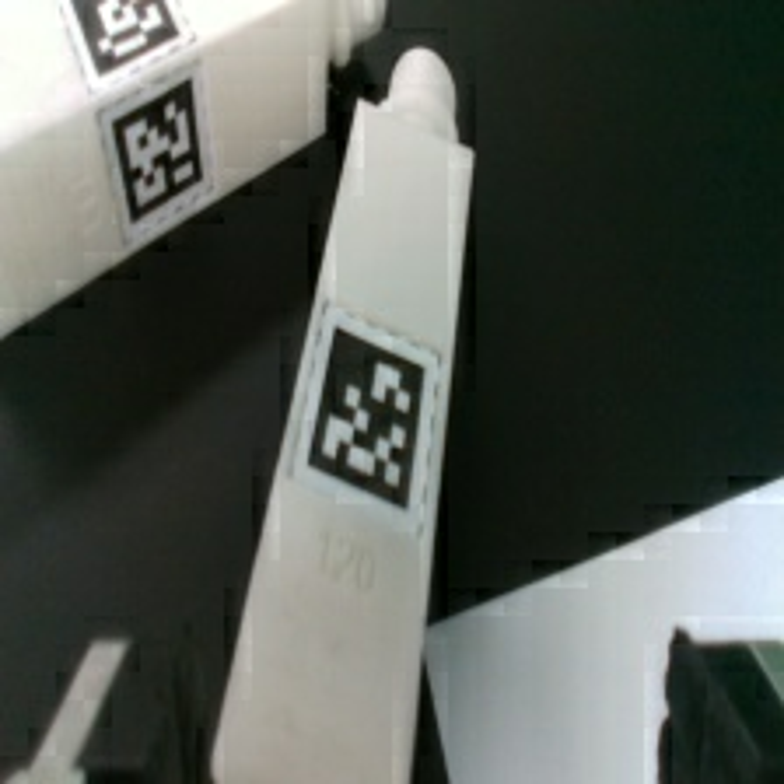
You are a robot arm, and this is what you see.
### Hey, how wide's the black-and-white tag at (365, 435)? Reply in plain English.
To grasp the black-and-white tag at (365, 435), the gripper must open about 2.6 cm.

